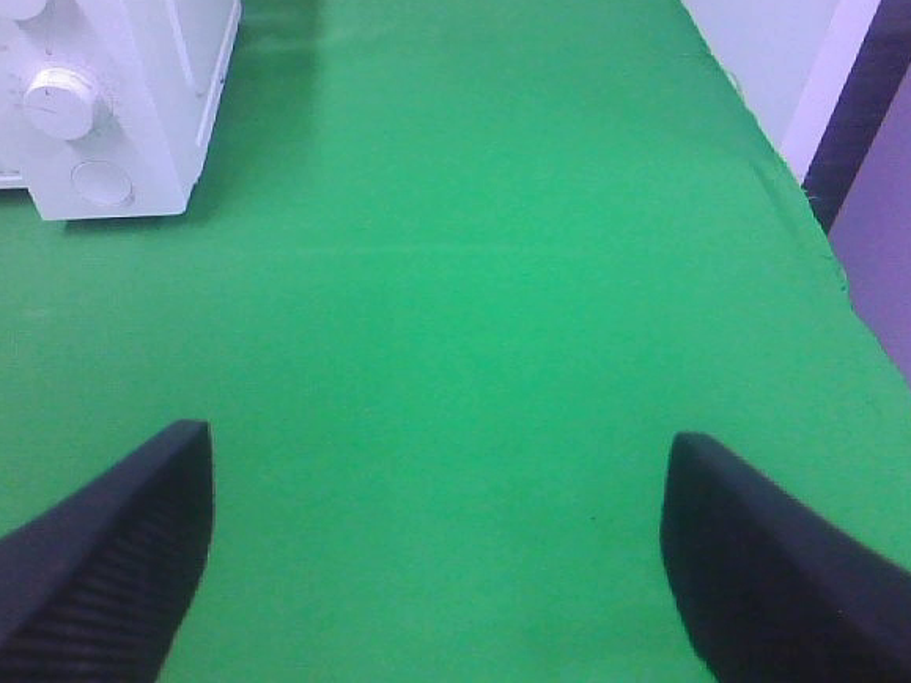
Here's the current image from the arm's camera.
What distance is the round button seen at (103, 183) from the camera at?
About 49.8 centimetres
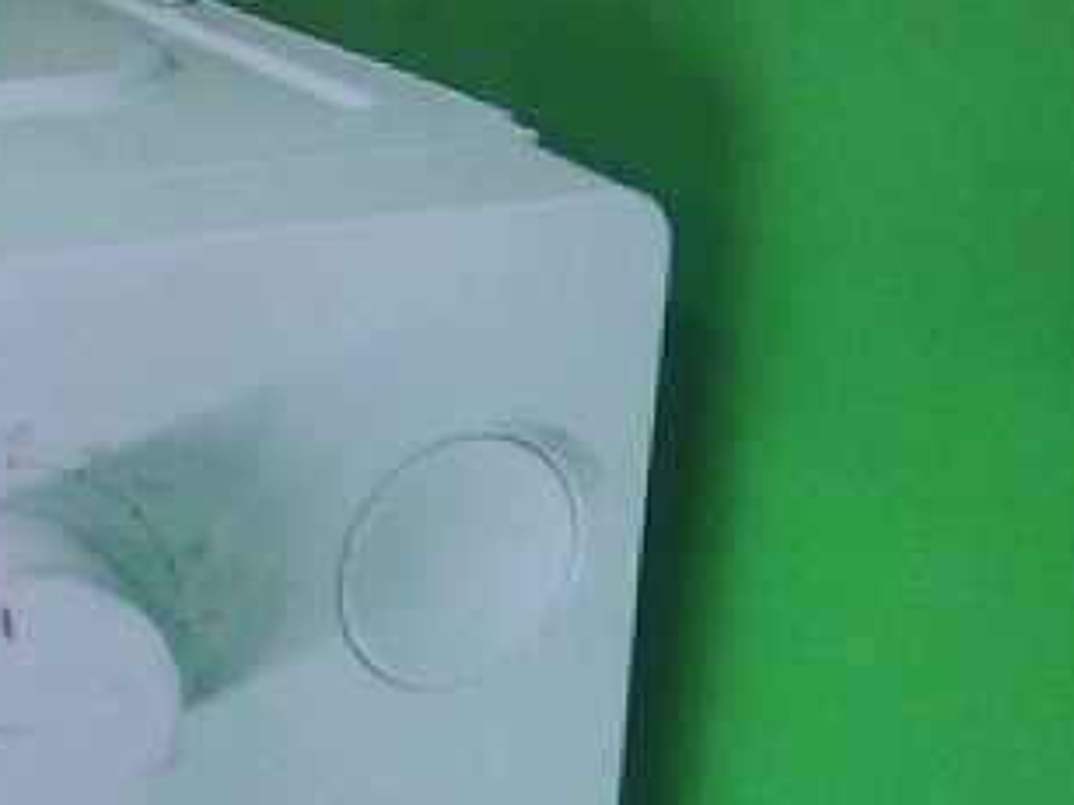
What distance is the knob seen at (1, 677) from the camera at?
About 18.6 centimetres
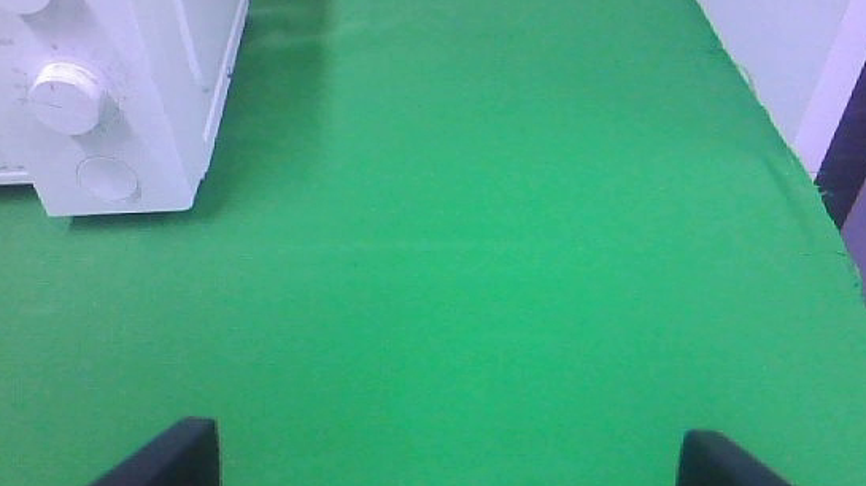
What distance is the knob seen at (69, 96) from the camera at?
About 43.9 centimetres
